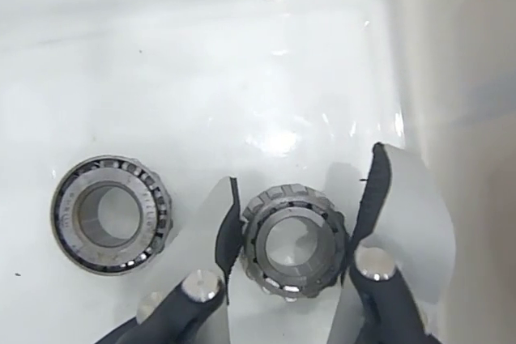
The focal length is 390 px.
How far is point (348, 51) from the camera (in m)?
0.133
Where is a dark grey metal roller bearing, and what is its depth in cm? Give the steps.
Location: (111, 208)
Endpoints: (51, 215), (170, 215)
Span in the image = 170 - 51 = 119 px
Physical span ≈ 3.6 cm
Depth = focal length · physical span / span in the image = 390 · 3.6 / 119 = 11.8 cm
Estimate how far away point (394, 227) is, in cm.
9.4
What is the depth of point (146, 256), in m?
0.120
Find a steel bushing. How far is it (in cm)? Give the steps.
Location: (295, 238)
Endpoints: (295, 184), (295, 298)
Span in the image = 298 - 184 = 114 px
Physical span ≈ 3.4 cm
Depth = focal length · physical span / span in the image = 390 · 3.4 / 114 = 11.6 cm
